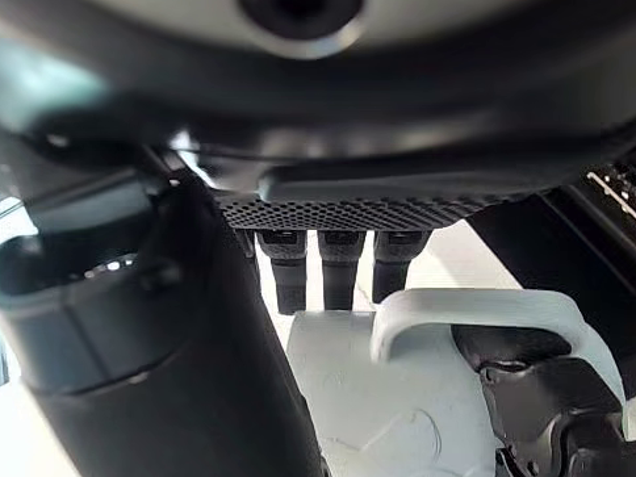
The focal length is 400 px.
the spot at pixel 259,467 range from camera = 6.8 cm
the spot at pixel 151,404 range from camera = 5.6 cm
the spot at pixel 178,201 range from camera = 5.8 cm
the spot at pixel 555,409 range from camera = 12.8 cm
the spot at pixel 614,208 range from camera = 42.6 cm
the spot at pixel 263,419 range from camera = 6.8 cm
